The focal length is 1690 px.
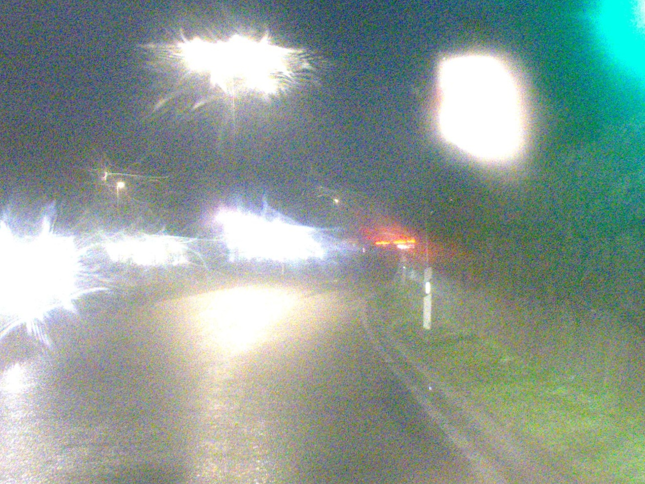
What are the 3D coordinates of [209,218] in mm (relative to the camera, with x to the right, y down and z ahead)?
(-4622, -938, 68881)

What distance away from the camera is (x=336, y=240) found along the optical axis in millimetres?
69179

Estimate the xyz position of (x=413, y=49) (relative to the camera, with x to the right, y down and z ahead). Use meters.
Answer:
(1.23, -2.58, 22.78)

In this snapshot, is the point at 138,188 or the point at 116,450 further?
the point at 138,188

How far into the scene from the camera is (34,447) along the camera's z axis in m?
12.9

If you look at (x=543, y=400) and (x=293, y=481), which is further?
(x=543, y=400)

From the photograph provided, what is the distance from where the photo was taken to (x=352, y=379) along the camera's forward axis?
788 inches

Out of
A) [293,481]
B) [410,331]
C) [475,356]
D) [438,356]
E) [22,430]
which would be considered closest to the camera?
[293,481]

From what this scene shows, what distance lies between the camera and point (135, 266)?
68.6m

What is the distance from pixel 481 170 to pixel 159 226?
4677 centimetres

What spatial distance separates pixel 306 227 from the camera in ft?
226

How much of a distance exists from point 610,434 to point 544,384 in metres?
4.01

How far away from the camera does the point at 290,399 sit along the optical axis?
55.5 ft

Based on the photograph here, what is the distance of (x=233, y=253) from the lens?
69.0 m

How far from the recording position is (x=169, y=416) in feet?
49.2

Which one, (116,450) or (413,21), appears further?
(413,21)

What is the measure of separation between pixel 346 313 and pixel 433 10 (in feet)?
154

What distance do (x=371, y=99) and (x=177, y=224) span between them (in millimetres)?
46403

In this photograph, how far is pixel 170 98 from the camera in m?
68.5

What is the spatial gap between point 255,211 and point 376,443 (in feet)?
183

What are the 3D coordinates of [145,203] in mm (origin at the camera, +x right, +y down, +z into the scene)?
(-7205, -1571, 68649)

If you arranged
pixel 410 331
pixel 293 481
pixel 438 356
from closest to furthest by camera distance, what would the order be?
pixel 293 481 → pixel 438 356 → pixel 410 331

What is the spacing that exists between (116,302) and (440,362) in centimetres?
1940
